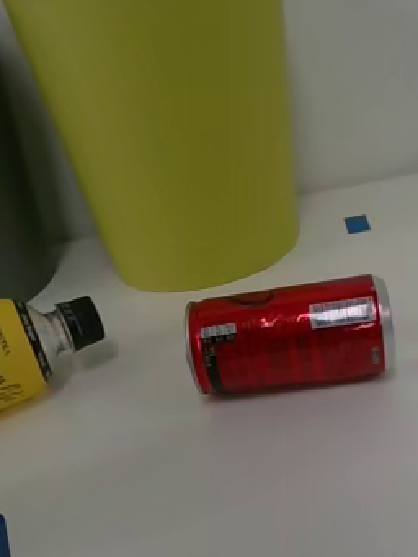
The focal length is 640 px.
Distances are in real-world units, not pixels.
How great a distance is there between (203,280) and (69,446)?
18.4 cm

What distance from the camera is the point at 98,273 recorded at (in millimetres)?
563

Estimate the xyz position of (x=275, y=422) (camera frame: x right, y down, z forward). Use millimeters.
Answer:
(34, 74, 324)

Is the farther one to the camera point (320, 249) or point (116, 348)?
point (320, 249)

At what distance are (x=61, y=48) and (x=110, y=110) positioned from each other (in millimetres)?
46

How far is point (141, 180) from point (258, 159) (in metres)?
0.09

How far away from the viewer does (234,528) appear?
0.26 m

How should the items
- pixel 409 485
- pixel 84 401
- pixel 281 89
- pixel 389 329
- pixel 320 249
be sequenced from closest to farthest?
pixel 409 485, pixel 389 329, pixel 84 401, pixel 281 89, pixel 320 249

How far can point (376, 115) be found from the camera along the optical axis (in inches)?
24.01

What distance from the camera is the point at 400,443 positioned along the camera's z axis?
0.945 ft

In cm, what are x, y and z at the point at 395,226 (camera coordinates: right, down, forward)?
(15.2, -4.2, 51.9)

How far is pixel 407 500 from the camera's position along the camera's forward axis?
256 millimetres

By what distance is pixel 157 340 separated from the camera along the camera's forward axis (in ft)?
1.42

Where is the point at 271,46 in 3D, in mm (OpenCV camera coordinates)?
(43, -156, 447)

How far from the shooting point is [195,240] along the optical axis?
473 mm

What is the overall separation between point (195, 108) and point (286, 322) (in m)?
0.18

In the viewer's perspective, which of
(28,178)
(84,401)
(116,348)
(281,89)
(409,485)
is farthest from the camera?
(28,178)

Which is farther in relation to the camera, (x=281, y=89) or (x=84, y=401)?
(x=281, y=89)

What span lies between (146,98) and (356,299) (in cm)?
19.8

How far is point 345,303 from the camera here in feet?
1.05

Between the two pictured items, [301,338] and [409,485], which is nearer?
[409,485]

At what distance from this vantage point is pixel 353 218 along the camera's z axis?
0.56 metres

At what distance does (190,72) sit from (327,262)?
6.64 inches
